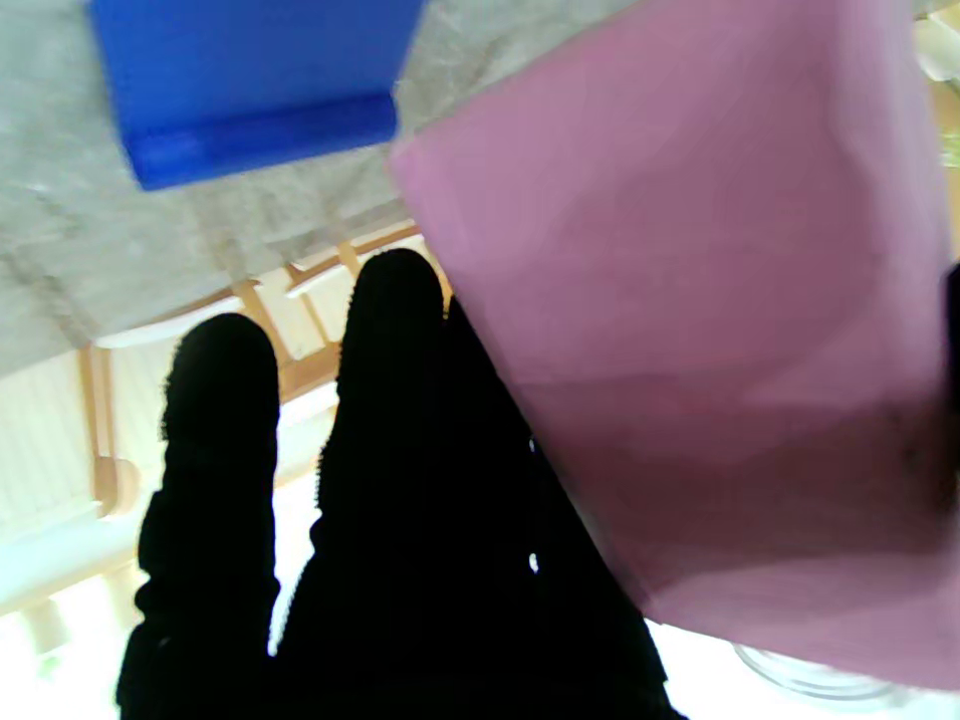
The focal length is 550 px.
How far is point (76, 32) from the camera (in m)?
0.158
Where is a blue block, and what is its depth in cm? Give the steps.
Position in the image: (245, 78)
Opposite edges: (108, 93), (393, 93)
Span in pixels = 393 − 108 = 285 px
Physical span ≈ 11.1 cm
Distance from the camera = focal length × physical span ÷ span in pixels = 550 × 11.1 ÷ 285 = 21.4 cm
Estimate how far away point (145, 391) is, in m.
0.467
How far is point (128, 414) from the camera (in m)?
0.459
